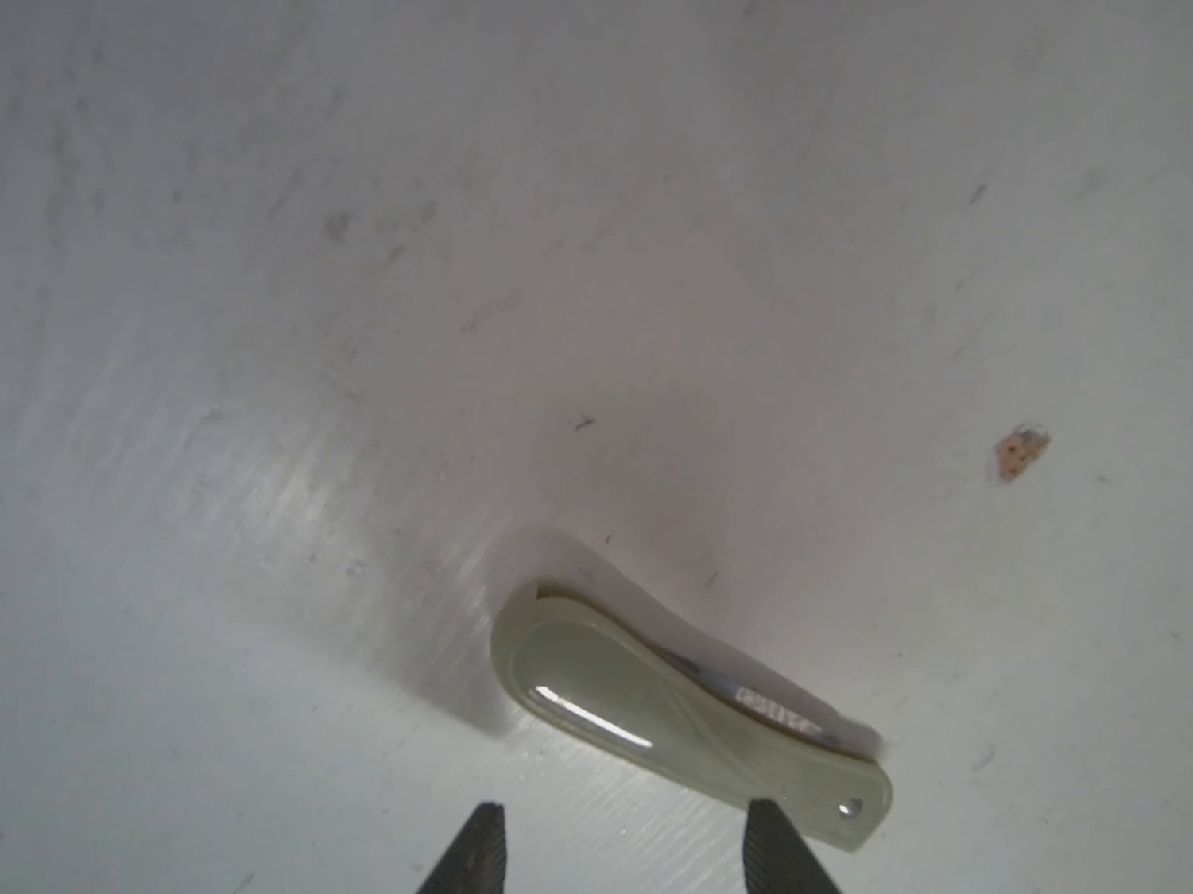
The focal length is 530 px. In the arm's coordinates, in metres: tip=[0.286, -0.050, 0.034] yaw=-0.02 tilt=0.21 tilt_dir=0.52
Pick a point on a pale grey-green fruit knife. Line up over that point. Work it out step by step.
Pale grey-green fruit knife: at (666, 702)
Spot straight below the gripper: (568, 732)
Offset right in the image ≈ 0.019 m
Offset up in the image ≈ 0.009 m
Image right, in the arm's axes = (cos(yaw), sin(yaw)) = (cos(-0.02), sin(-0.02)) = (1.000, -0.020)
Image up, in the arm's axes = (-sin(yaw), cos(yaw)) = (0.020, 1.000)
Move = offset right · image right + offset up · image up = 0.019 · (1.000, -0.020) + 0.009 · (0.020, 1.000) = (0.019, 0.009) m
Goal = tip + move = (0.286, -0.050) + (0.019, 0.009) = (0.305, -0.041) m
Distance to move = √(0.019² + 0.009²) = 0.021 m
Lined up to begin with (within 0.02 m)? 0.021 ≥ 0.02, so no
